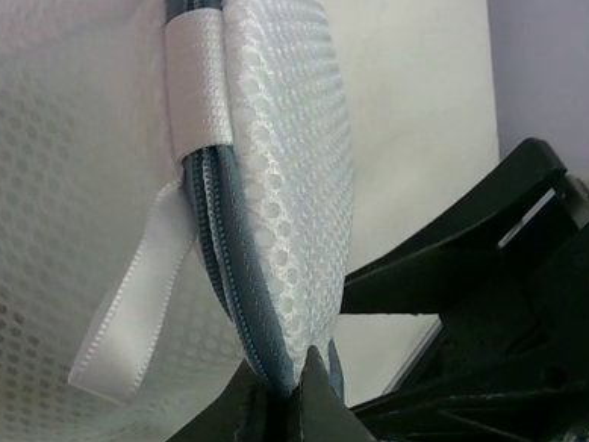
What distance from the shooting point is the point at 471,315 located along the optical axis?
0.854 feet

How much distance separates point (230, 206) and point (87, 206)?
39 mm

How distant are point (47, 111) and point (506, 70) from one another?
2.281 ft

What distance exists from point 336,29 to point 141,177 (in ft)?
1.080

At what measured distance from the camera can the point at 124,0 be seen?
106 millimetres

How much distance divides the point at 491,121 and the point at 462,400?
0.536 meters

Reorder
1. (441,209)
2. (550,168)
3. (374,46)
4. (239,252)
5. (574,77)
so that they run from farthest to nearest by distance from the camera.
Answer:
(574,77)
(441,209)
(374,46)
(550,168)
(239,252)

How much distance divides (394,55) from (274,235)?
41.3 cm

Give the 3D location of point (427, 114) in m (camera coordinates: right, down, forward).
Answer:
(0.121, -0.096, 0.534)

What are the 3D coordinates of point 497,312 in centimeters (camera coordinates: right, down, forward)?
(8.7, 3.9, 24.7)

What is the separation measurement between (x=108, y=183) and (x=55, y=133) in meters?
0.015

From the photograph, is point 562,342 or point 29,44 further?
point 562,342

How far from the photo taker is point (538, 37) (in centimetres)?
68.3

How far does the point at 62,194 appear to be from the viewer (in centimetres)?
11.8

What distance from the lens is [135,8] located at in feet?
0.342

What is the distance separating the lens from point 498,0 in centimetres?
69.0

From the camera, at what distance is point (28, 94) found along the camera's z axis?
0.117 m

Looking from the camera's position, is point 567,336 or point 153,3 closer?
point 153,3

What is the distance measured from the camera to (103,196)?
0.374ft

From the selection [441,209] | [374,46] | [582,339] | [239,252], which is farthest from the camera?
[441,209]

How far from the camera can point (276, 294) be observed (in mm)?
99

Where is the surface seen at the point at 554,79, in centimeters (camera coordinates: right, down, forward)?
(31.1, -16.9, 69.2)

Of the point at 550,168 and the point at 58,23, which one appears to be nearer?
the point at 58,23
